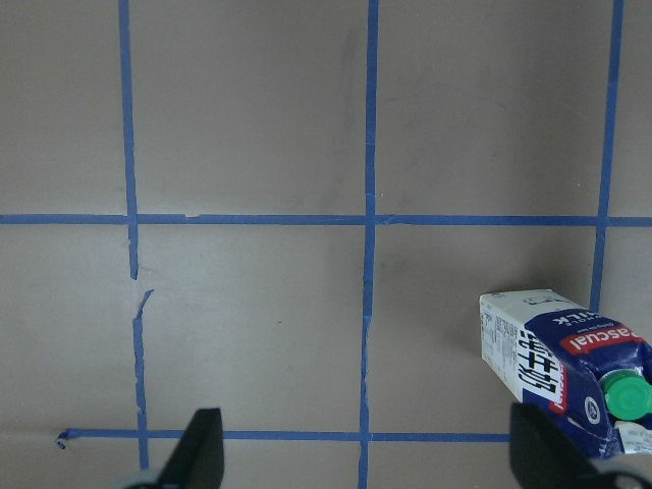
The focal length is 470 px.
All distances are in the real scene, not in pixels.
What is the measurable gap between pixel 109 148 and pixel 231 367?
0.851 ft

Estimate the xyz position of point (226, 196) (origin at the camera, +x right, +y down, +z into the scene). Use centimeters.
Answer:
(-10.8, -4.6, 48.0)

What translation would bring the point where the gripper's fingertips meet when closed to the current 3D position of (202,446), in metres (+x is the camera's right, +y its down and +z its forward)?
(-0.045, -0.007, -0.038)

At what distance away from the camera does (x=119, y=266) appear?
0.492 metres

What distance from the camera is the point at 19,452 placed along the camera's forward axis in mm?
524

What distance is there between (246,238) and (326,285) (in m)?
0.097

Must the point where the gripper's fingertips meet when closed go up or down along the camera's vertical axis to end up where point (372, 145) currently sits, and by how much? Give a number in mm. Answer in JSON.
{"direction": "up", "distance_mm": 156}

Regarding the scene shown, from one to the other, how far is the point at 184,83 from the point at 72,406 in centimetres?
37.0

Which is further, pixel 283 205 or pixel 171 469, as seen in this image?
pixel 283 205

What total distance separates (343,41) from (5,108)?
344 mm

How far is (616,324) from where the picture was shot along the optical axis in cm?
34.3

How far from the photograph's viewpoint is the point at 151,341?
1.652 ft

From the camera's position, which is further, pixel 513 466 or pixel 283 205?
pixel 283 205

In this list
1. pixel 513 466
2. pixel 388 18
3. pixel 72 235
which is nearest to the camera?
pixel 513 466

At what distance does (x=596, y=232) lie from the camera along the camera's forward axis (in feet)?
1.584

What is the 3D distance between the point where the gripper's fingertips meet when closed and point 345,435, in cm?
38.9

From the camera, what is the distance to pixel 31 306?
49.9 centimetres

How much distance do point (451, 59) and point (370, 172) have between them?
134 mm

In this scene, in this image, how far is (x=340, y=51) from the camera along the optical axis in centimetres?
45.8

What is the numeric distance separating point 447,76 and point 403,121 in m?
0.060

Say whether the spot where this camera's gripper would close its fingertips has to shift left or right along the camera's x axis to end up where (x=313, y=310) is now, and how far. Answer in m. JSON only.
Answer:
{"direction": "left", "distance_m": 0.031}

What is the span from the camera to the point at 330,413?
1.685ft

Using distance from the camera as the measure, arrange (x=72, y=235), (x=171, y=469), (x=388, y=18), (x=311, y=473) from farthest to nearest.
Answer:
(x=311, y=473) > (x=72, y=235) > (x=388, y=18) > (x=171, y=469)

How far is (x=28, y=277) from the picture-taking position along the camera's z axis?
0.494 meters

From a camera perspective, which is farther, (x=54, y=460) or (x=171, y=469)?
(x=54, y=460)

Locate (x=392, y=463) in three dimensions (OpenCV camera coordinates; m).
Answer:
(0.067, 0.246, 0.521)

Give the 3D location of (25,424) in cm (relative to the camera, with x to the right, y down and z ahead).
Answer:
(-34.0, 20.3, 51.9)
